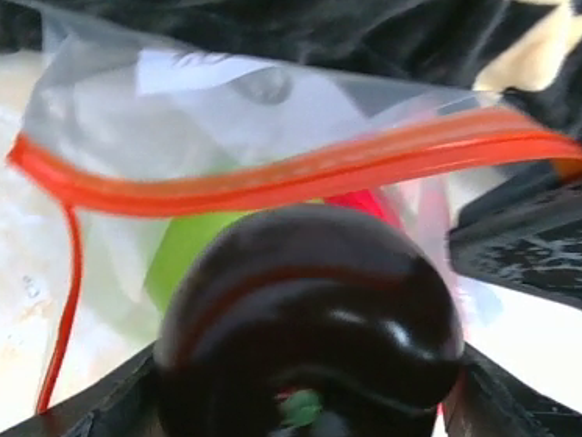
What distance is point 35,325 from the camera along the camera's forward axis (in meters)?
0.29

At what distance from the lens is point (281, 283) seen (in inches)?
4.26

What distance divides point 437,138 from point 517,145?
0.042ft

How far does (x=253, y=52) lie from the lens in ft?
0.95

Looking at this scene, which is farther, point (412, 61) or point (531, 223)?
point (412, 61)

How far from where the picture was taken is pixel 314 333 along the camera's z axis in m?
0.11

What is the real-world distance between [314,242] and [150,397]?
4.6cm

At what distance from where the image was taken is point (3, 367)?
0.917 ft

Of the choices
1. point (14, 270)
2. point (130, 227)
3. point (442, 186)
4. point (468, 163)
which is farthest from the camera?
point (442, 186)

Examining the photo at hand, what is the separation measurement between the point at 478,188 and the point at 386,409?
0.32 m

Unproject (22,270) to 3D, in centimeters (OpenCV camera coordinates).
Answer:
(-12.8, 2.5, 29.1)

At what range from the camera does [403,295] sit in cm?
11.0

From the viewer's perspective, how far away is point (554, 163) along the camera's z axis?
0.355 feet

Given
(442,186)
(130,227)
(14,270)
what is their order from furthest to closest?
(442,186)
(130,227)
(14,270)

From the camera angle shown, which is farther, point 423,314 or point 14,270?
point 14,270

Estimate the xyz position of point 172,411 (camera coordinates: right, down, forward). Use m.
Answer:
(-0.022, 0.036, 0.112)

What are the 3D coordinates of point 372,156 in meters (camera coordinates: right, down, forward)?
(0.012, -0.009, 0.094)

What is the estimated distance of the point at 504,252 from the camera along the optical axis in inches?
4.79

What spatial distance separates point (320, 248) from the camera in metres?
0.11

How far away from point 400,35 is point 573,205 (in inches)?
8.18

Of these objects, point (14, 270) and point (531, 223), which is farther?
point (14, 270)

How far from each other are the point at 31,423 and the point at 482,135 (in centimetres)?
8.4

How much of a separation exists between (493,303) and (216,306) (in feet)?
1.08
